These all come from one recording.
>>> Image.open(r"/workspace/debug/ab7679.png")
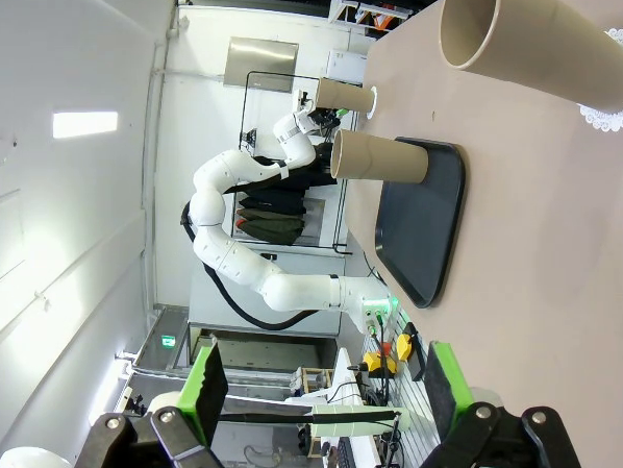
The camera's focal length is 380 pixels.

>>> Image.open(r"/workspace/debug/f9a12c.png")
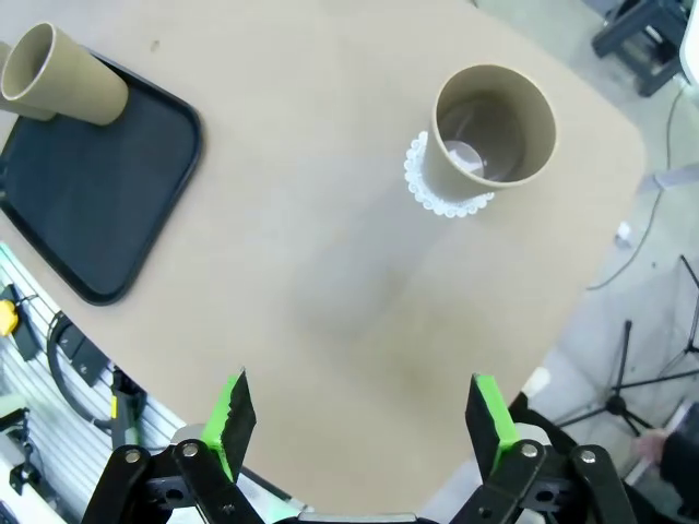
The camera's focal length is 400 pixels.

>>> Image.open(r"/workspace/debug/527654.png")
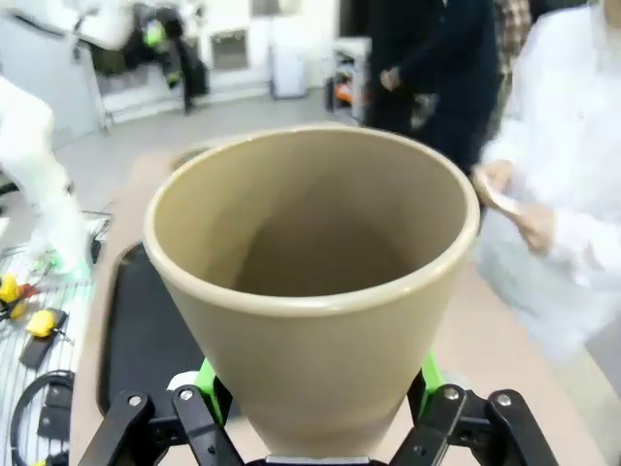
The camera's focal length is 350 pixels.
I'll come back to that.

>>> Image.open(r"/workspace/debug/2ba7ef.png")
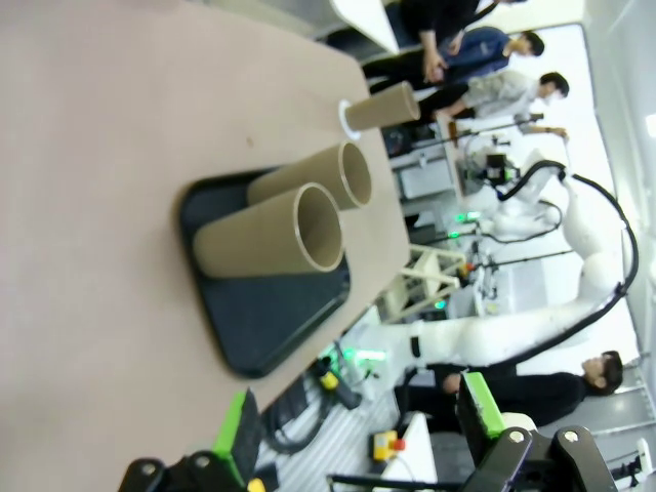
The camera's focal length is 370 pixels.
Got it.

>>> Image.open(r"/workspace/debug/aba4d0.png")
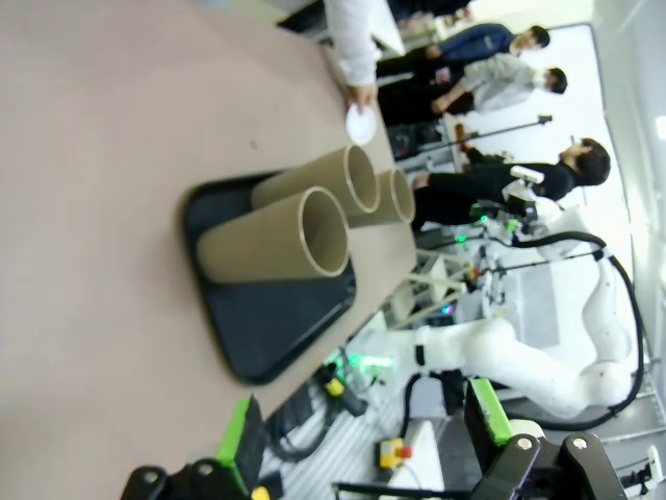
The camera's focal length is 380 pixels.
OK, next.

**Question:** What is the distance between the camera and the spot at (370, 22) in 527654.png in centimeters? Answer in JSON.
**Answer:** {"estimate_cm": 186}

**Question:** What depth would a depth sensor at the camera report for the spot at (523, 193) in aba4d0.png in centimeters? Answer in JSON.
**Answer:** {"estimate_cm": 82}

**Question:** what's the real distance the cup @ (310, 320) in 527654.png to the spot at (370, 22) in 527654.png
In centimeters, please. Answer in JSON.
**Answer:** {"estimate_cm": 230}

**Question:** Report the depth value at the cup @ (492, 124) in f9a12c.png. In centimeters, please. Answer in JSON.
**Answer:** {"estimate_cm": 32}

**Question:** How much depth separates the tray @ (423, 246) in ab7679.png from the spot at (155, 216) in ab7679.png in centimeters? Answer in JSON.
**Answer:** {"estimate_cm": 371}

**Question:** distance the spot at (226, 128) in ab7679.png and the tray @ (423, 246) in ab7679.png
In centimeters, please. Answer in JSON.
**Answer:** {"estimate_cm": 392}

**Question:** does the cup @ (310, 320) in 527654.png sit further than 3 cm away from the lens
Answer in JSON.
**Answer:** {"estimate": true}

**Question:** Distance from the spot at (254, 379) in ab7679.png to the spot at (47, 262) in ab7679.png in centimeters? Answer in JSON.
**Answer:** {"estimate_cm": 257}

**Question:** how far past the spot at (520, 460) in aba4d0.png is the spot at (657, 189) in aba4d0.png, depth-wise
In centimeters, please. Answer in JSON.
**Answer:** {"estimate_cm": 272}

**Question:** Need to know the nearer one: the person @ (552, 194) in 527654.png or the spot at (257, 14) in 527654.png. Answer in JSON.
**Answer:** {"estimate": "person @ (552, 194) in 527654.png"}

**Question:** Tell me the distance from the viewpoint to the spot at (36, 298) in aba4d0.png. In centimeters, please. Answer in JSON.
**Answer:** {"estimate_cm": 25}

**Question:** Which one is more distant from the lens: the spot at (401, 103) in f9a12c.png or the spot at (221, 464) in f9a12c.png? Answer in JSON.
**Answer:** {"estimate": "spot at (401, 103) in f9a12c.png"}

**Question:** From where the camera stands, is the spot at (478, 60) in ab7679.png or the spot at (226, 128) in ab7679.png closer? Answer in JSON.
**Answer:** {"estimate": "spot at (478, 60) in ab7679.png"}

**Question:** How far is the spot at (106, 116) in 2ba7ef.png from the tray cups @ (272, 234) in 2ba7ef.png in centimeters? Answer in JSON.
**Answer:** {"estimate_cm": 23}

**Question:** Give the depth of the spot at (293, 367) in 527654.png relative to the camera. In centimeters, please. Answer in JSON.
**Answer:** {"estimate_cm": 7}

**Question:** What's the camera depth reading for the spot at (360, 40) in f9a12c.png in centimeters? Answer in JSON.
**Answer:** {"estimate_cm": 38}

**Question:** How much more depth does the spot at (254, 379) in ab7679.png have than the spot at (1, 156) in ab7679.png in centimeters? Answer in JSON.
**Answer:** {"estimate_cm": 240}

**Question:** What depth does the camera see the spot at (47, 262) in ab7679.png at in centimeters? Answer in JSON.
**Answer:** {"estimate_cm": 211}

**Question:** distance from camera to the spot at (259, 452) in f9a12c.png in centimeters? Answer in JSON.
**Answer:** {"estimate_cm": 42}

